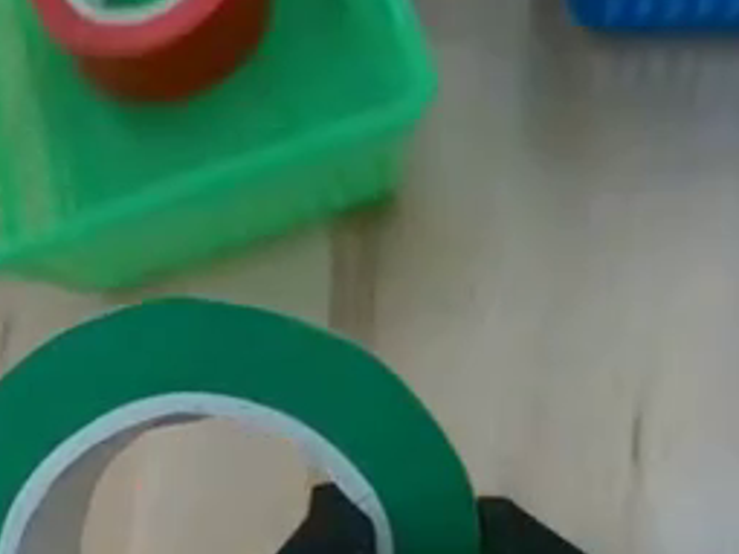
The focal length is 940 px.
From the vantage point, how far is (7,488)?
9.9cm

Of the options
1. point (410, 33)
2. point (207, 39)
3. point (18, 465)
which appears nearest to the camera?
point (18, 465)

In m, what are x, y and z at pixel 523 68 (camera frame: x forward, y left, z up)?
(0.251, -0.039, 0.053)

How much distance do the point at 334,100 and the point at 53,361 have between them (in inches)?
6.48

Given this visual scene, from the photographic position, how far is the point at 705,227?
229 millimetres

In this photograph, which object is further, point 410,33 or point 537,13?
point 537,13

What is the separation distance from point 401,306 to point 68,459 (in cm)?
14.0

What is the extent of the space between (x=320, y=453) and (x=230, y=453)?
13.4cm

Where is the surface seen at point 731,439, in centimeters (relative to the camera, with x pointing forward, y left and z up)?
(21.1, -8.1, -3.7)

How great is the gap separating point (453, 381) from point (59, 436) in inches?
5.36

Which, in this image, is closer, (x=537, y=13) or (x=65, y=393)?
(x=65, y=393)

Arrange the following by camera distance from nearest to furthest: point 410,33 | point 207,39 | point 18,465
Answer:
1. point 18,465
2. point 410,33
3. point 207,39

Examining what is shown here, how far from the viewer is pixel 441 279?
0.767 ft

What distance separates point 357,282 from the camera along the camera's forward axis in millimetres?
237

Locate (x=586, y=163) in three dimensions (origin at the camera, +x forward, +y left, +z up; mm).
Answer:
(239, -54, 27)

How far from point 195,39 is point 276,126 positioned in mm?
30

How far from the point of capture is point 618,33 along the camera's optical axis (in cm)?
24.9

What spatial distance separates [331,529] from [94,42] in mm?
183

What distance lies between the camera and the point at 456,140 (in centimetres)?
24.6

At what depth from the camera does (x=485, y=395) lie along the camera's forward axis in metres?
0.222

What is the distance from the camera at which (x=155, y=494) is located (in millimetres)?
226

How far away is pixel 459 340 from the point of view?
228 mm

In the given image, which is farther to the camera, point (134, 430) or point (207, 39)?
point (207, 39)
